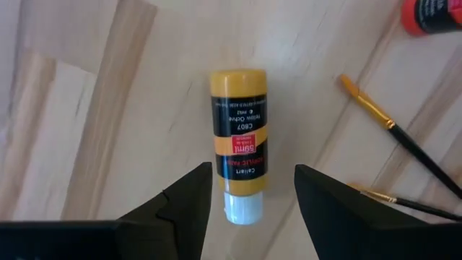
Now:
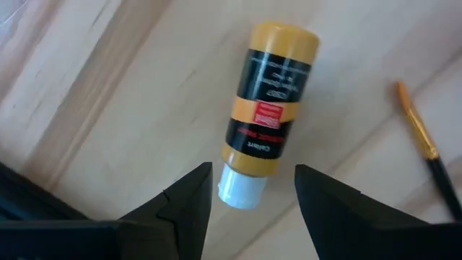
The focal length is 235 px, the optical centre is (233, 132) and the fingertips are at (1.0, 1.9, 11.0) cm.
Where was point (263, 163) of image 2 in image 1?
[254, 182]
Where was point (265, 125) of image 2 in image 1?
[244, 153]
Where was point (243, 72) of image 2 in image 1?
[213, 114]
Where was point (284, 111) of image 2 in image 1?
[256, 137]
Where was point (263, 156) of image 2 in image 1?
[251, 177]
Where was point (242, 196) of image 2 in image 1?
[247, 214]
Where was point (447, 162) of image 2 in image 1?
[404, 127]
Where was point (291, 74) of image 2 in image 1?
[251, 107]
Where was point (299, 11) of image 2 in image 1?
[243, 48]
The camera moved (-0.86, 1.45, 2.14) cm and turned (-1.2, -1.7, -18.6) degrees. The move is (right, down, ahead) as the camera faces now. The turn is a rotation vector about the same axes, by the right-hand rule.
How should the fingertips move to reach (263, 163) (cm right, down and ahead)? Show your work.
Match in image 1: (254, 182)
Lens distortion: small
Corrected for the turn = (254, 182) rotated by (1.2, 1.7, 18.6) degrees = (245, 182)
Shift in y = 182 - 163 = 19 px
Pixels from centre = 182 - 132 = 50 px
Depth = (focal length * move down - pixels from centre * move ahead) / shift = (235 * 1.45 - 50 * 2.14) / 19 = (340.75 - 107) / 19 = 233.75 / 19 = 12.3 cm
Right of the camera = (x - centre x) * depth / focal length = (263 - 233) * 12.3 / 235 = 1.6 cm
Down from the camera = (y - centre y) * depth / focal length = (163 - 132) * 12.3 / 235 = 1.6 cm
From the fingertips = (right, down, depth) - fingertips = (1.6, 1.6, 12.3) - (1.0, 1.9, 11.0) = (0.6, -0.3, 1.3) cm
Between the fingers? maybe
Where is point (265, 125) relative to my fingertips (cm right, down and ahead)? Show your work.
Match in image 1: (244, 153)
Lens distortion: small
Corrected for the turn = (244, 153) rotated by (1.2, 1.7, 18.6) degrees = (244, 152)
Shift in y = 152 - 125 = 27 px
Pixels from centre = 152 - 132 = 20 px
Depth = (focal length * move down - pixels from centre * move ahead) / shift = (235 * 1.45 - 20 * 2.14) / 27 = (340.75 - 42.8) / 27 = 297.95 / 27 = 11.0 cm
Right of the camera = (x - centre x) * depth / focal length = (265 - 233) * 11.0 / 235 = 1.5 cm
Down from the camera = (y - centre y) * depth / focal length = (125 - 132) * 11.0 / 235 = -0.3 cm
From the fingertips = (right, down, depth) - fingertips = (1.5, -0.3, 11.0) - (1.0, 1.9, 11.0) = (0.5, -2.2, 0.0) cm
Between the fingers? no
